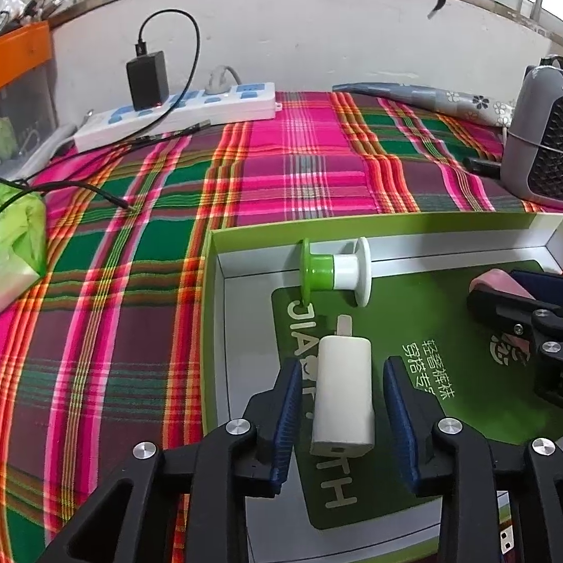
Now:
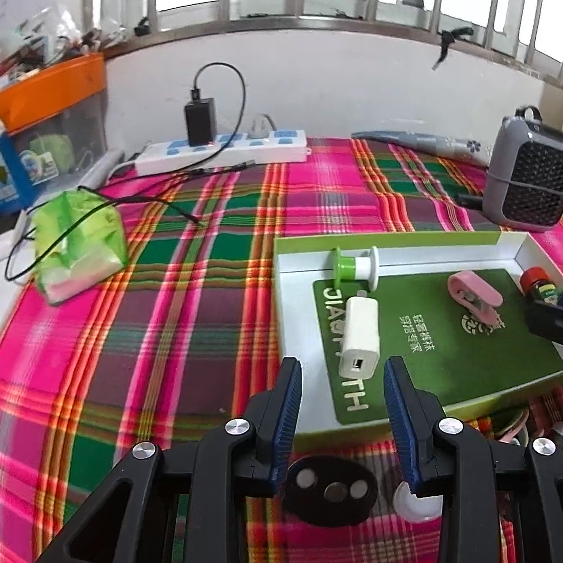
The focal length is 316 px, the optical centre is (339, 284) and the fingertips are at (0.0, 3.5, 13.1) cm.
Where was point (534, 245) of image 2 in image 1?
out of view
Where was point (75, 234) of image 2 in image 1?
out of view
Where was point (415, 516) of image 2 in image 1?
out of view
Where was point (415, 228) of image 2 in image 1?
[418, 203]
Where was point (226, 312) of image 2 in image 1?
[148, 344]
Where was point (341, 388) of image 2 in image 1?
[316, 474]
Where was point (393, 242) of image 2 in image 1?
[390, 227]
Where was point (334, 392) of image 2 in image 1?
[305, 485]
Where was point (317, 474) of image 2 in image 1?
out of view
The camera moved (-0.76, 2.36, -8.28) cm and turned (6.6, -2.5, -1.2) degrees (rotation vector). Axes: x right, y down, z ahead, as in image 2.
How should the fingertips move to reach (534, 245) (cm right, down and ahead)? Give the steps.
In image 1: out of view, so can't triangulate
Depth by eye ≈ 25.8 cm
Right of the camera ≈ 18.5 cm
Down from the camera ≈ -3.7 cm
Offset = (right, down, depth) − fingertips = (18.5, -3.7, 25.8) − (0.0, 3.5, 13.1) = (18.5, -7.2, 12.7) cm
If I closed now, would that point be between the fingertips? no
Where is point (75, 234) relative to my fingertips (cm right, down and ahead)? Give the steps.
In image 1: out of view, so can't triangulate
Depth by eye ≈ 20.1 cm
Right of the camera ≈ -23.0 cm
Down from the camera ≈ -4.3 cm
Offset = (right, down, depth) − fingertips = (-23.0, -4.3, 20.1) − (0.0, 3.5, 13.1) = (-23.0, -7.8, 7.0) cm
If I closed now, would that point be between the fingertips? no
